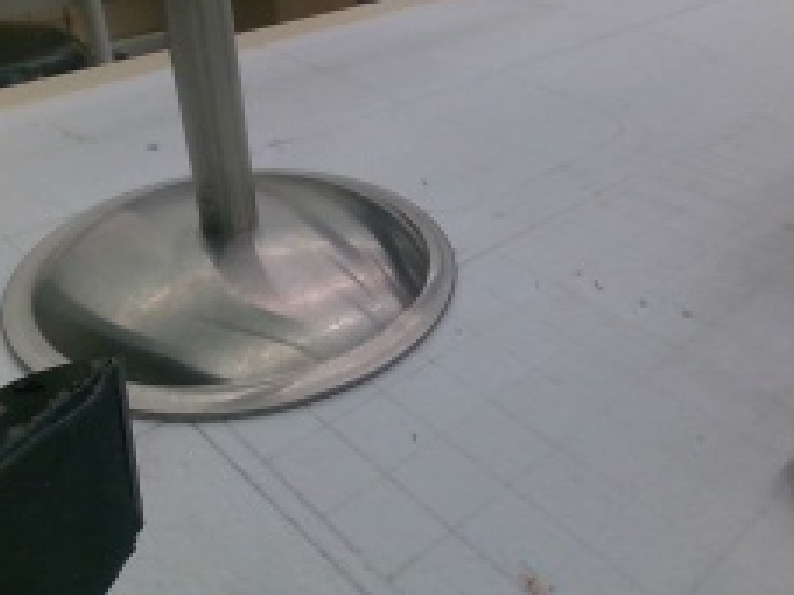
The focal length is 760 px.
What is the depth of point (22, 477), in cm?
7.0
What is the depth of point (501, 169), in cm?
33.9
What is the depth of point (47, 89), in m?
0.414
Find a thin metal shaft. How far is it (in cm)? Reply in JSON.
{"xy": [218, 197], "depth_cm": 25.2}
